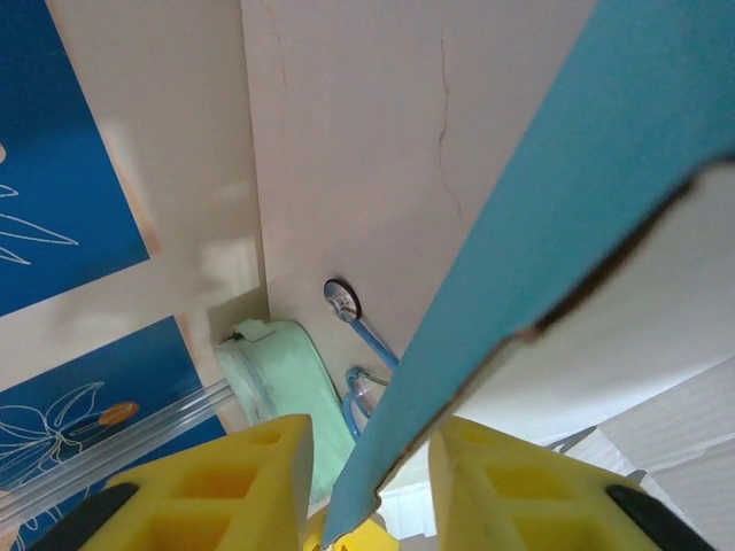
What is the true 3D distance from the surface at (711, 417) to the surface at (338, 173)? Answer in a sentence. The actual distance between the surface at (711, 417) and the surface at (338, 173) is close to 25.9 cm.
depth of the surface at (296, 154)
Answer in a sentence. The camera's distance to the surface at (296, 154) comes out to 38.2 cm.
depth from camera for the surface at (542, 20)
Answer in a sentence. Measured from the camera, the surface at (542, 20) is 16.0 cm away.
